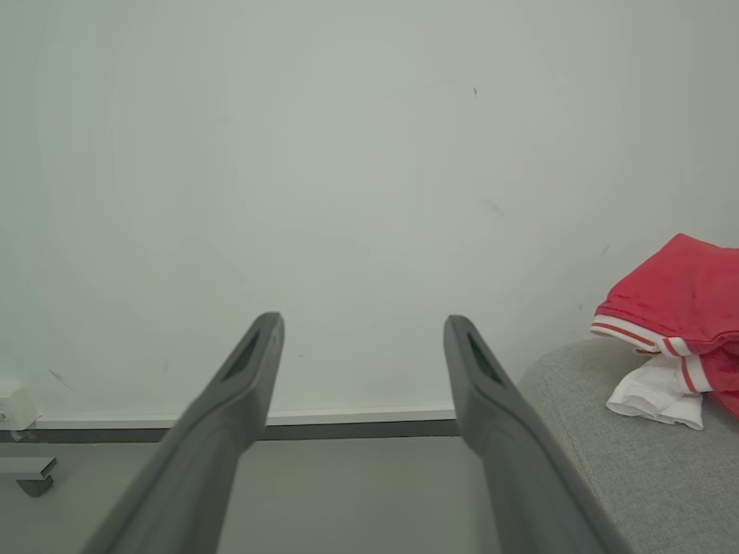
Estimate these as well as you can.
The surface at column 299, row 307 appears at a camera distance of 70.8cm.
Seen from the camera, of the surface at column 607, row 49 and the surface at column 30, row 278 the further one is the surface at column 30, row 278.
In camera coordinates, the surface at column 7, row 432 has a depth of 86.1cm.
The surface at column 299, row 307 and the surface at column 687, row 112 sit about 62.7cm from each other.
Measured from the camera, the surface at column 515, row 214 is 60.7cm away.
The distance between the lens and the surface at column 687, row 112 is 53.1cm.
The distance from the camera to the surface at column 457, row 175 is 59.7cm.
